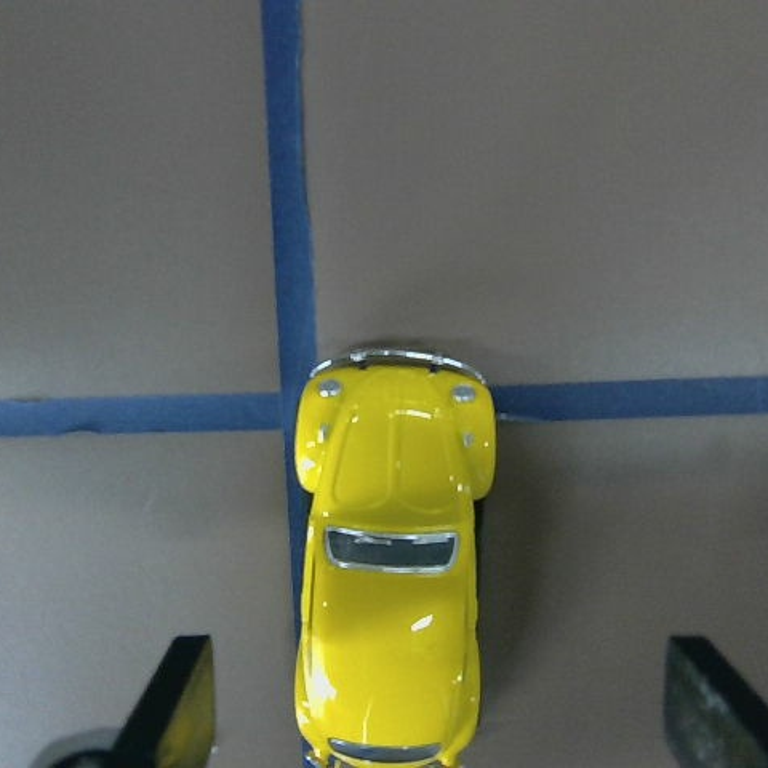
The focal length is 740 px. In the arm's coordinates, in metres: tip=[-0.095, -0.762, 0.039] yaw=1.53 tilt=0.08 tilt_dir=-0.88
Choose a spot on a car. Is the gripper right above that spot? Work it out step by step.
Car: at (388, 610)
Going straight down, the gripper lands at: (434, 652)
Offset right in the picture ≈ -0.009 m
Offset up in the picture ≈ 0.011 m
Picture right, in the arm's axes = (cos(yaw), sin(yaw)) = (cos(1.53), sin(1.53)) = (0.041, 0.999)
Picture up, in the arm's axes = (-sin(yaw), cos(yaw)) = (-0.999, 0.041)
Move = offset right × picture right + offset up × picture up = -0.009 × (0.041, 0.999) + 0.011 × (-0.999, 0.041) = (-0.011, -0.009) m
Target = tip + move = (-0.095, -0.762) + (-0.011, -0.009) = (-0.106, -0.771) m
Distance to move = √((-0.011)² + (-0.009)²) = 0.014 m
Lined up (within 0.02 m)? 0.014 < 0.02, so yes
